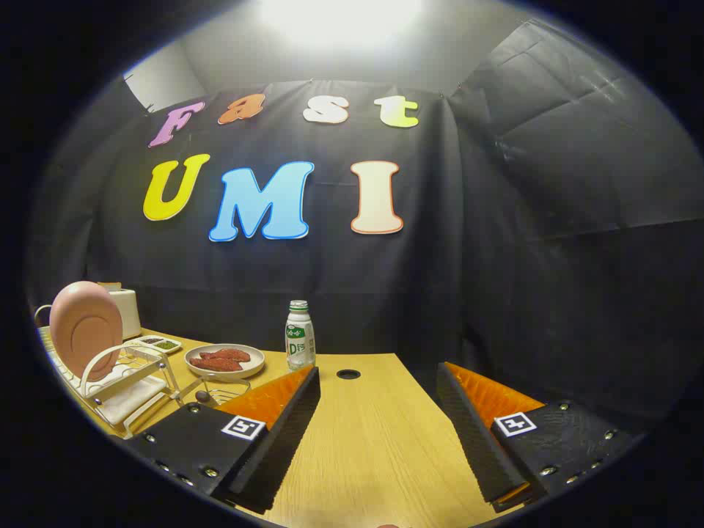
[request] From this vantage point, how far off is the white bottle at pixel (298, 337)? Answer in a sentence.
[reply] From the look of it, the white bottle at pixel (298, 337) is 0.424 m from the camera.
[request] In this image, which is closer: the shallow bowl at pixel (235, 360) or the surface at (230, 136)? Answer in a sentence.
[reply] Between the shallow bowl at pixel (235, 360) and the surface at (230, 136), the one closer to the camera is the shallow bowl at pixel (235, 360).
[request] Distance of the surface at (259, 316) from camera < 0.3 m? (yes/no)
[reply] no
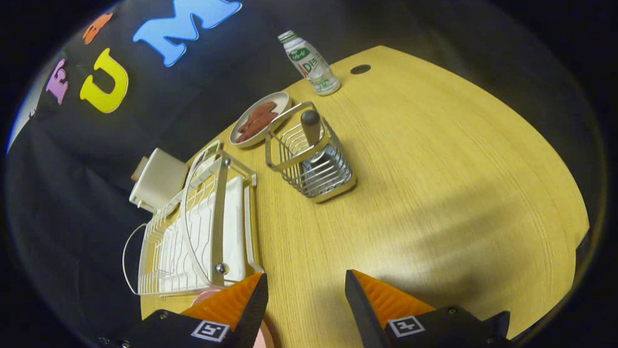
[request] From this vantage point, how far off is the small oval dish at pixel (259, 119)? Answer in a sentence.
[reply] From the look of it, the small oval dish at pixel (259, 119) is 0.505 m from the camera.
[request] In this image, which is closer: the small cream box at pixel (158, 179) or the light wooden table at pixel (432, 167)? Answer in a sentence.
[reply] Between the small cream box at pixel (158, 179) and the light wooden table at pixel (432, 167), the one closer to the camera is the light wooden table.
[request] Distance of the surface at (213, 212) from camera < 0.16 m? (yes/no)
[reply] no
